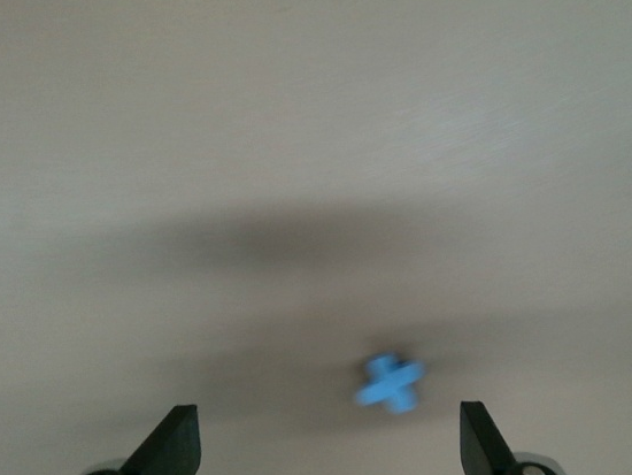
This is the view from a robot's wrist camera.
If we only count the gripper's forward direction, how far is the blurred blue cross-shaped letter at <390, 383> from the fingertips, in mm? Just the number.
45
